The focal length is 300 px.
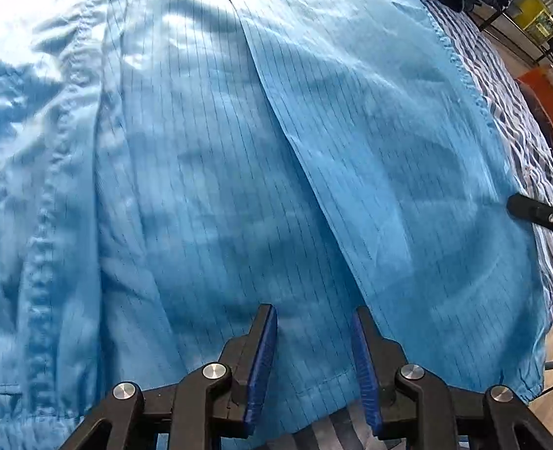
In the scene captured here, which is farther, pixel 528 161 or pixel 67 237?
pixel 528 161

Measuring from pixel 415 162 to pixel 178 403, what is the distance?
0.571 ft

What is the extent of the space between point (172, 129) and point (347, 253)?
10.3 centimetres

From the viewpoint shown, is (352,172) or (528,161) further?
(528,161)

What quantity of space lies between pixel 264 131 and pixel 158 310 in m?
0.10

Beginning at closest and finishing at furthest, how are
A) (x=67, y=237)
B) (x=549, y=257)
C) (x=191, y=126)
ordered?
(x=67, y=237), (x=191, y=126), (x=549, y=257)

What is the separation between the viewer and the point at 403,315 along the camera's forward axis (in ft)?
0.45

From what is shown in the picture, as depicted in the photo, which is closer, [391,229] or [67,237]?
[67,237]

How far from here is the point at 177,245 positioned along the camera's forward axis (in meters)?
0.12

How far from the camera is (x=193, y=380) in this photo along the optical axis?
0.241ft

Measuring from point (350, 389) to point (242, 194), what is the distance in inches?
4.12

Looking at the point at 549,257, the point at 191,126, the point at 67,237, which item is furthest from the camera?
the point at 549,257

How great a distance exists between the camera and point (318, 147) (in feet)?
0.50

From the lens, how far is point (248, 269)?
12.9 cm

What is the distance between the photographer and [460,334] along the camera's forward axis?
142 mm

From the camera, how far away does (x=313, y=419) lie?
11.8cm

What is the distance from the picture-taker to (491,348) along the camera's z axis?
144 millimetres

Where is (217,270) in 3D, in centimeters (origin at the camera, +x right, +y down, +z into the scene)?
(-2.5, 1.9, 12.5)

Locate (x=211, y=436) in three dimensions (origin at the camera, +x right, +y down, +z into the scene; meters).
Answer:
(-0.017, 0.048, 0.057)

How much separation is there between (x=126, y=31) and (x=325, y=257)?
179 millimetres

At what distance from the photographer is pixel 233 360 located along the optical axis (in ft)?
0.28

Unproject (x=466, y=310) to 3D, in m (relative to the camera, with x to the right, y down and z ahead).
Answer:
(0.111, 0.050, 0.147)

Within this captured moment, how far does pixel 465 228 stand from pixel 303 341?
0.12 meters
